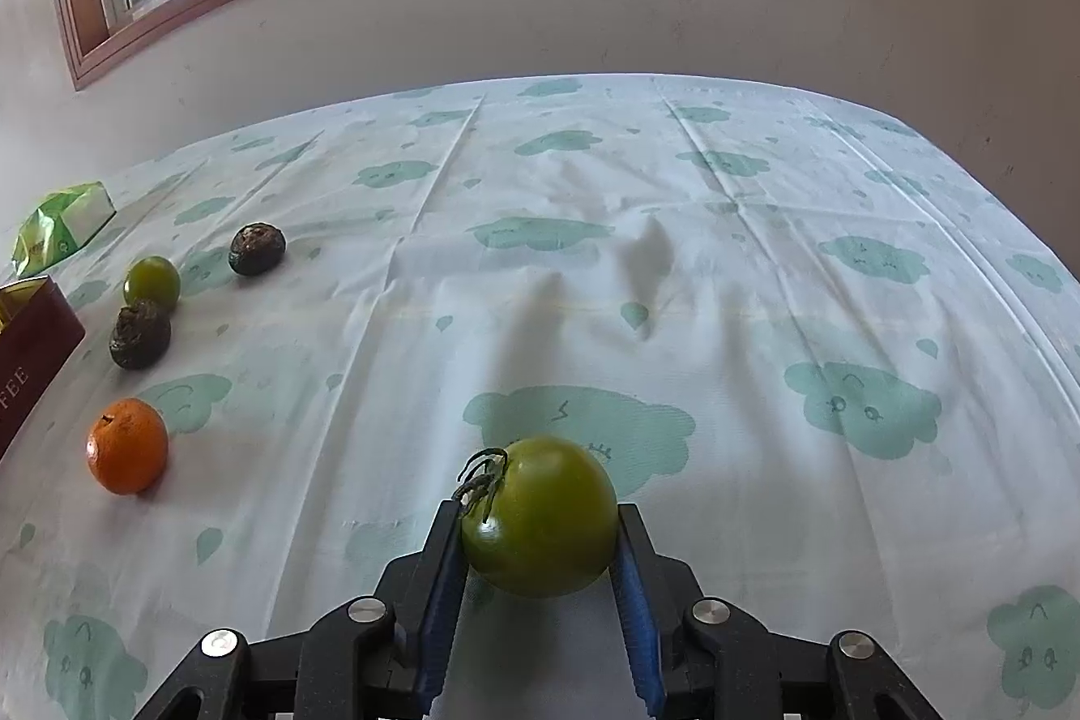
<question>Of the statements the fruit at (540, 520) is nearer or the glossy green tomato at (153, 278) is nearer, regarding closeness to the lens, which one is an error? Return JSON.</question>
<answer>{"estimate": "the glossy green tomato is nearer"}</answer>
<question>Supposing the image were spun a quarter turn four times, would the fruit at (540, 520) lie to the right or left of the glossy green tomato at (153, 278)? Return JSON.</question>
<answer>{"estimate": "right"}</answer>
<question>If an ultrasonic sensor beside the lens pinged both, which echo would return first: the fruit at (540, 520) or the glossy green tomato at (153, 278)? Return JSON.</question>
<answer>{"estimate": "the fruit"}</answer>
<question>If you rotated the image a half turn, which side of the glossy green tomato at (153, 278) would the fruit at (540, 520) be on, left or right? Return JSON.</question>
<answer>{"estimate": "left"}</answer>
